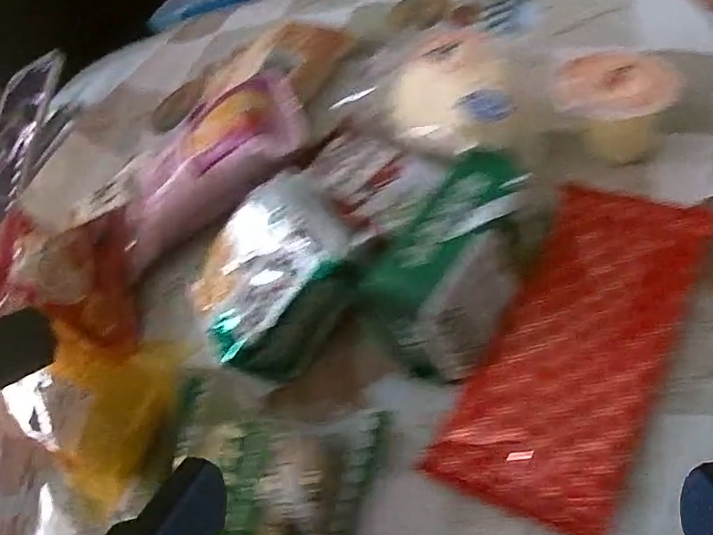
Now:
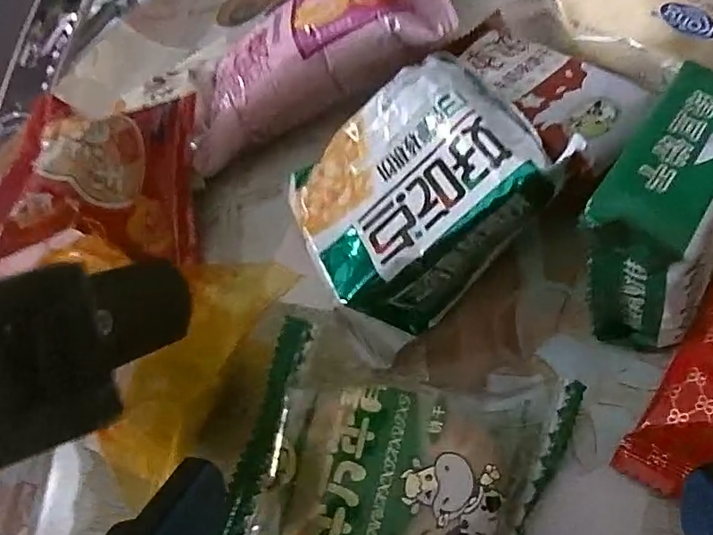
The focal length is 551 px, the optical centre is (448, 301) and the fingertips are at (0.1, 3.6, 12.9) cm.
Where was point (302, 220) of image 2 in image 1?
[198, 306]
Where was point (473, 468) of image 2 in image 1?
[301, 474]
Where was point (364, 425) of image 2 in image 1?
[236, 447]
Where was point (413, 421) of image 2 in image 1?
[265, 442]
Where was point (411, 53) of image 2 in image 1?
[272, 167]
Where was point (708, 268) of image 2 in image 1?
[480, 315]
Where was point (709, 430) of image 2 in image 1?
[487, 441]
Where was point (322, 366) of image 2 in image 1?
[215, 409]
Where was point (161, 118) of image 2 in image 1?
[101, 228]
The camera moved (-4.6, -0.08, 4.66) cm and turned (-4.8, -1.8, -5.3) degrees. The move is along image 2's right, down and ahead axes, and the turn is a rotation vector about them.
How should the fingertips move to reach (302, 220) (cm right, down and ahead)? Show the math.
Same point in image 1: (198, 306)
Lens distortion: too large to triangulate
Depth: about 14.6 cm
Right of the camera = (x - centre x) * depth / focal length = (302 - 448) * 14.6 / 551 = -3.9 cm
Down from the camera = (y - centre y) * depth / focal length = (220 - 301) * 14.6 / 551 = -2.1 cm
Offset = (right, down, depth) - fingertips = (-3.9, -2.1, 14.6) - (0.1, 3.6, 12.9) = (-4.0, -5.7, 1.7) cm
If I closed now, would that point be between the fingertips? no
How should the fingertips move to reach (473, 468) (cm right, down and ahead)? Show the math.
Same point in image 1: (301, 474)
Lens distortion: too large to triangulate
Depth: about 10.6 cm
Right of the camera = (x - centre x) * depth / focal length = (473 - 448) * 10.6 / 551 = 0.5 cm
Down from the camera = (y - centre y) * depth / focal length = (468 - 301) * 10.6 / 551 = 3.2 cm
Offset = (right, down, depth) - fingertips = (0.5, 3.2, 10.6) - (0.1, 3.6, 12.9) = (0.4, -0.4, -2.3) cm
If I closed now, would that point be between the fingertips? yes
